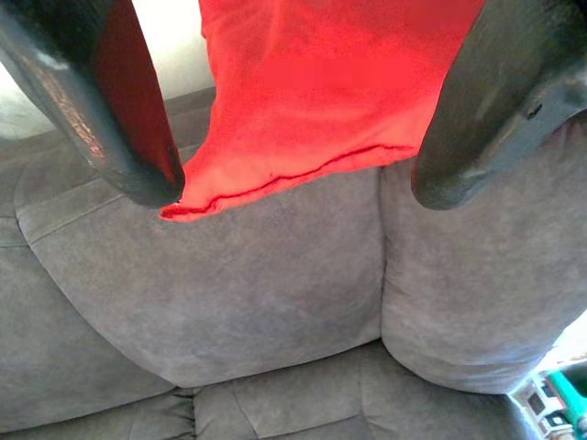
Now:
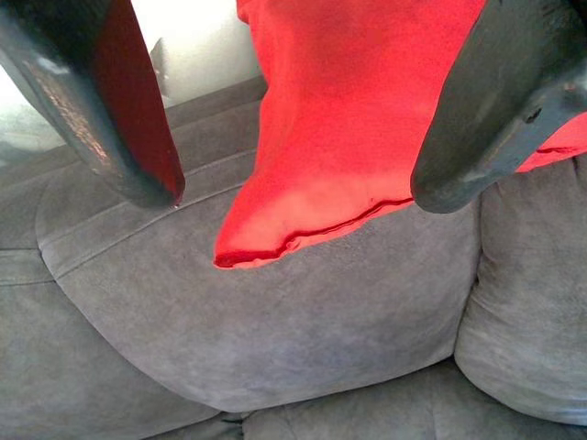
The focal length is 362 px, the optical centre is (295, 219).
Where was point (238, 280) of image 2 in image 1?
[187, 248]
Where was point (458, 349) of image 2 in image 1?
[382, 329]
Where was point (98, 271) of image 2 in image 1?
[68, 237]
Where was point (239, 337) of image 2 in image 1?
[188, 301]
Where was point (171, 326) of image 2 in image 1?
[129, 289]
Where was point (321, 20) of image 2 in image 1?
[247, 48]
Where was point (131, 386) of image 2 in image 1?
[91, 349]
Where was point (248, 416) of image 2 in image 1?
[199, 391]
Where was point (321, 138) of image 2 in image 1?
[235, 128]
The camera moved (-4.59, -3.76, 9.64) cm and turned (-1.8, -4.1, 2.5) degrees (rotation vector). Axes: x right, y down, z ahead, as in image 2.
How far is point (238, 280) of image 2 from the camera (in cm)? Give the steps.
Match in image 1: (187, 248)
Lens distortion: small
Without the rotation = (187, 248) rotated by (1.8, 4.1, -2.5) degrees = (216, 240)
Parallax in y = 240 − 280 = -40 px
Pixels from centre = 240 − 219 = 21 px
Depth = (focal length × move down − pixels from centre × move ahead) / parallax = (362 × (-3.76) − 21 × 9.64) / (-40) = (-1361.12 − 202.44) / (-40) = -1563.56 / (-40) = 39.1 cm
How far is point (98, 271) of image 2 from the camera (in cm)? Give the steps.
Match in image 1: (68, 237)
Lens distortion: small
Without the rotation = (68, 237) rotated by (1.8, 4.1, -2.5) degrees = (104, 234)
Parallax in y = 234 − 271 = -37 px
Pixels from centre = 234 − 219 = 15 px
Depth = (focal length × move down − pixels from centre × move ahead) / parallax = (362 × (-3.76) − 15 × 9.64) / (-37) = (-1361.12 − 144.6) / (-37) = -1505.72 / (-37) = 40.7 cm
